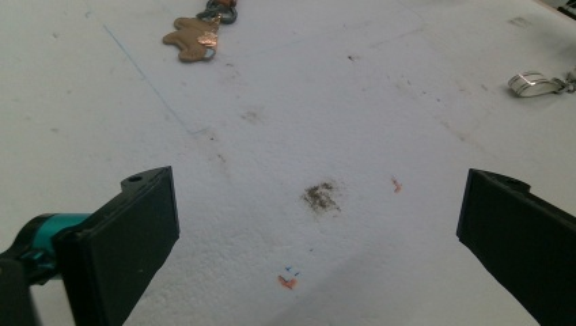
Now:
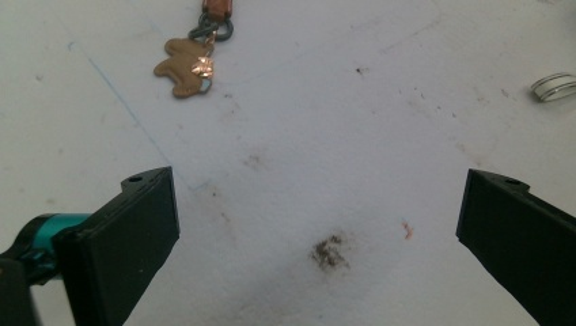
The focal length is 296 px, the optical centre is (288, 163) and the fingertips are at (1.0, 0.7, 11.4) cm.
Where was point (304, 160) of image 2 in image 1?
[299, 120]
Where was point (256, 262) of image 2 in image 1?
[249, 198]
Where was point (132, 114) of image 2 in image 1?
[139, 70]
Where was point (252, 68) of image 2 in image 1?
[252, 46]
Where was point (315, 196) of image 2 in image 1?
[308, 149]
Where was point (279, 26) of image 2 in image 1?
[278, 18]
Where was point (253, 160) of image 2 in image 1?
[250, 116]
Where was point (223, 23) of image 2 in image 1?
[228, 10]
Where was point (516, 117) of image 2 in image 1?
[496, 107]
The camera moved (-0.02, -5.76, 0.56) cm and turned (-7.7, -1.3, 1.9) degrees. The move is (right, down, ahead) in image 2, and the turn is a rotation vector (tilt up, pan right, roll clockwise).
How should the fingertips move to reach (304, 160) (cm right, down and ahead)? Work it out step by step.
Same point in image 1: (299, 120)
Lens distortion: small
With the camera's turn undone = (299, 120) rotated by (7.7, 1.3, -1.9) degrees = (304, 78)
Parallax in y = 78 − 160 = -82 px
Pixels from centre = 78 − 163 = -85 px
Depth = (focal length × move down − pixels from centre × move ahead) ÷ parallax = (296 × (-5.76) − (-85) × 0.56) ÷ (-82) = (-1704.96 − (-47.6)) ÷ (-82) = -1657.36 ÷ (-82) = 20.2 cm
Right of the camera = (x − centre x) × depth ÷ focal length = (304 − 288) × 20.2 ÷ 296 = 1.1 cm
Down from the camera = (y − centre y) × depth ÷ focal length = (160 − 163) × 20.2 ÷ 296 = -0.2 cm
Offset = (right, down, depth) − fingertips = (1.1, -0.2, 20.2) − (1.0, 0.7, 11.4) = (0.1, -0.9, 8.8) cm
Between the fingers? no
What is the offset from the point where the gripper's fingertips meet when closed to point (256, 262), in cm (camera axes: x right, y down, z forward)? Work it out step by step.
Same point in image 1: (249, 198)
Lens distortion: small
With the camera's turn undone = (249, 198) rotated by (7.7, 1.3, -1.9) degrees = (257, 159)
Parallax in y = 159 − 262 = -103 px
Pixels from centre = 159 − 163 = -4 px
Depth = (focal length × move down − pixels from centre × move ahead) ÷ parallax = (296 × (-5.76) − (-4) × 0.56) ÷ (-103) = (-1704.96 − (-2.24)) ÷ (-103) = -1702.72 ÷ (-103) = 16.5 cm
Right of the camera = (x − centre x) × depth ÷ focal length = (256 − 288) × 16.5 ÷ 296 = -1.8 cm
Down from the camera = (y − centre y) × depth ÷ focal length = (262 − 163) × 16.5 ÷ 296 = 5.5 cm
Offset = (right, down, depth) − fingertips = (-1.8, 5.5, 16.5) − (1.0, 0.7, 11.4) = (-2.8, 4.8, 5.1) cm
Between the fingers? no
